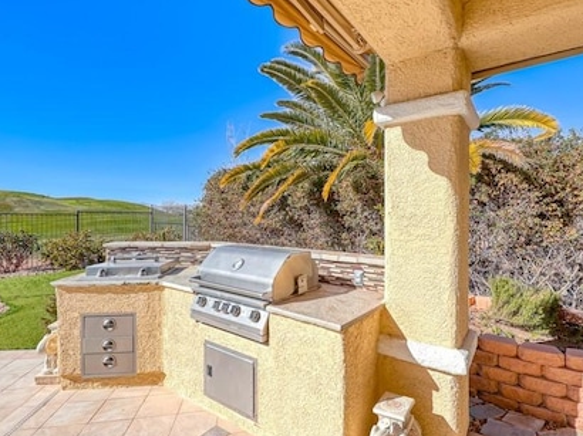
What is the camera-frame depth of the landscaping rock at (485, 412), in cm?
342.2
